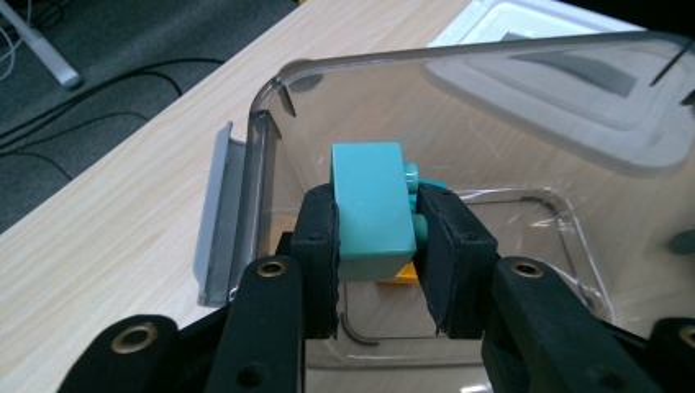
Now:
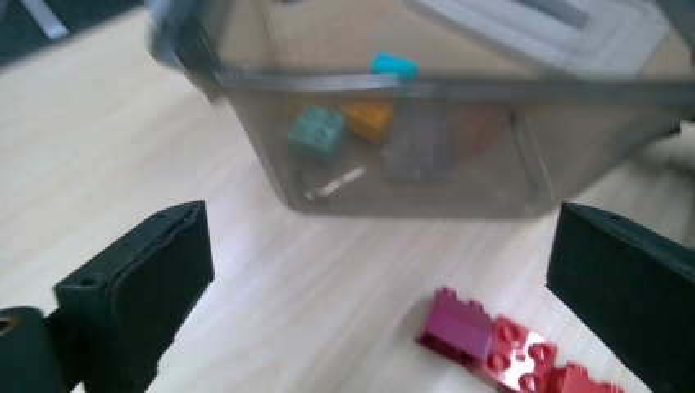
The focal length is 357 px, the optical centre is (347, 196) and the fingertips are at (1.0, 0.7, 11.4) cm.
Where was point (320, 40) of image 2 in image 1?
[344, 135]
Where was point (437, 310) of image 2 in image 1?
out of view
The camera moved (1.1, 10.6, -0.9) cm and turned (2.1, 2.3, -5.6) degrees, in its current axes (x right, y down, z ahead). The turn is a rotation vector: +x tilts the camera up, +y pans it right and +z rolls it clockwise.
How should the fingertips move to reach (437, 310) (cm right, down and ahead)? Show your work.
In image 1: out of view, so can't triangulate
Depth by eye ≈ 17.9 cm
Right of the camera = (x − centre x) × depth / focal length = (437 − 347) × 17.9 / 357 = 4.5 cm
Down from the camera = (y − centre y) × depth / focal length = (310 − 196) × 17.9 / 357 = 5.7 cm
From the fingertips = (right, down, depth) − fingertips = (4.5, 5.7, 17.9) − (1.0, 0.7, 11.4) = (3.5, 5.0, 6.5) cm
Between the fingers? no
